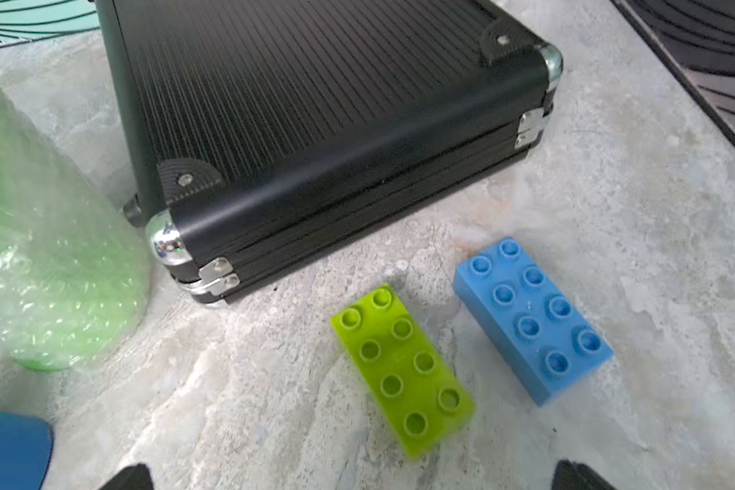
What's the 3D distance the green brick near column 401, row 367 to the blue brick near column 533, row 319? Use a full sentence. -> The Euclidean distance from the green brick near column 401, row 367 to the blue brick near column 533, row 319 measures 6.0 centimetres.
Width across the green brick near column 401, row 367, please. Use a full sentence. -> A gripper closing on the green brick near column 401, row 367 needs an opening of about 3.1 centimetres.
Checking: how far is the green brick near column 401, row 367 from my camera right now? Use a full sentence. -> In this image, the depth of the green brick near column 401, row 367 is roughly 17.7 centimetres.
